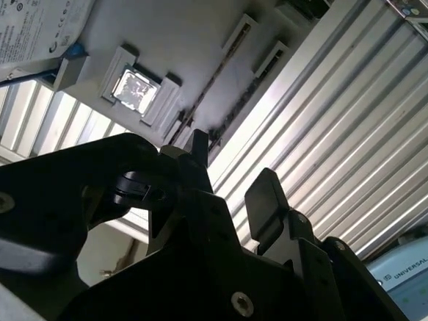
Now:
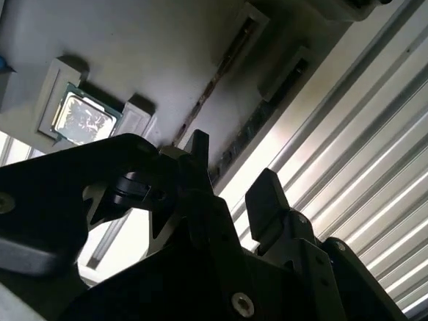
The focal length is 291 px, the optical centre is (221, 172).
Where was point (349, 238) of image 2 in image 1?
[318, 184]
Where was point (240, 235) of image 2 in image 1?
[238, 180]
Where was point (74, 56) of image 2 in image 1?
[130, 45]
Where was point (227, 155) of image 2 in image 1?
[230, 116]
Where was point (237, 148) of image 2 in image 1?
[237, 110]
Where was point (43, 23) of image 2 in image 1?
[112, 24]
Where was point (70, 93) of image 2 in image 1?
[127, 70]
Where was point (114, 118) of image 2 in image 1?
[155, 88]
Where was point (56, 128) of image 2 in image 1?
[115, 95]
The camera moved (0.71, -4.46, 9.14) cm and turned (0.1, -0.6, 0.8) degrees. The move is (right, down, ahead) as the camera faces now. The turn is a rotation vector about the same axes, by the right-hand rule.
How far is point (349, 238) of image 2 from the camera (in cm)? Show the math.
Match in image 1: (318, 184)
Lens distortion: small
With the camera's turn undone = (318, 184) rotated by (-0.1, 0.6, -0.8) degrees = (322, 183)
Shift in y = 183 - 238 = -55 px
Pixels from centre = 183 - 172 = 11 px
Depth = (focal length * move down - pixels from centre * move ahead) / shift = (291 * (-4.46) - 11 * 9.14) / (-55) = (-1297.86 - 100.54) / (-55) = -1398.4 / (-55) = 25.4 cm
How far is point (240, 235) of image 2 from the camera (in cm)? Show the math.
Match in image 1: (238, 180)
Lens distortion: small
With the camera's turn undone = (238, 180) rotated by (-0.1, 0.6, -0.8) degrees = (241, 180)
Shift in y = 180 - 235 = -55 px
Pixels from centre = 180 - 172 = 8 px
Depth = (focal length * move down - pixels from centre * move ahead) / shift = (291 * (-4.46) - 8 * 9.14) / (-55) = (-1297.86 - 73.12) / (-55) = -1370.98 / (-55) = 24.9 cm
